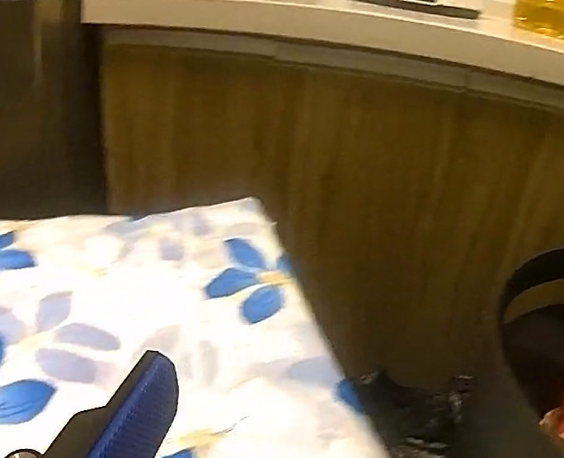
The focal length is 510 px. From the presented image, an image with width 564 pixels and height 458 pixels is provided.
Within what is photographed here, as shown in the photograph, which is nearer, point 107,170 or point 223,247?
point 223,247

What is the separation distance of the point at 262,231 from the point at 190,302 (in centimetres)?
11.4

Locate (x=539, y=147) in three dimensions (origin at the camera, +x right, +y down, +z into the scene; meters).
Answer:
(0.383, -0.125, 0.688)

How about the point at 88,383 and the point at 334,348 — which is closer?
the point at 88,383

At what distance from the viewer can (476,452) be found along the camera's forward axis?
21.8cm

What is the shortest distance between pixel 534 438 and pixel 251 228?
31.6cm

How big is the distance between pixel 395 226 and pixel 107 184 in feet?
1.782

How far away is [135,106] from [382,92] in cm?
42.1

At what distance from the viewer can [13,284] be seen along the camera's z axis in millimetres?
340

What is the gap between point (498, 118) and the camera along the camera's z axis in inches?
27.08

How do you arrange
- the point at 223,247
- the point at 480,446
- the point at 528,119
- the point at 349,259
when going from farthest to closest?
1. the point at 349,259
2. the point at 528,119
3. the point at 223,247
4. the point at 480,446

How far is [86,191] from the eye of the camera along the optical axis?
904 millimetres

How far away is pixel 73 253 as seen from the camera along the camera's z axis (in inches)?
15.64

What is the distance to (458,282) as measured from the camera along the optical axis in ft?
2.737

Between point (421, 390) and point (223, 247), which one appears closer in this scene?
point (223, 247)

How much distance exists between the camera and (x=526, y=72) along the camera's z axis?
0.630 m

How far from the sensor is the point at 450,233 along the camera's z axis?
794 mm

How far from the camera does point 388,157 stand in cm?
76.4

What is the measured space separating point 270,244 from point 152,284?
0.108 metres

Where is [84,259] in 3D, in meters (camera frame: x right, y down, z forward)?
(-0.161, 0.024, 0.392)

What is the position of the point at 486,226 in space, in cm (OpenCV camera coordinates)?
(32.6, -0.4, 77.2)

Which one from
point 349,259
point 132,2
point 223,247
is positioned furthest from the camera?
point 349,259

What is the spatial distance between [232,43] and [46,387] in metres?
0.616
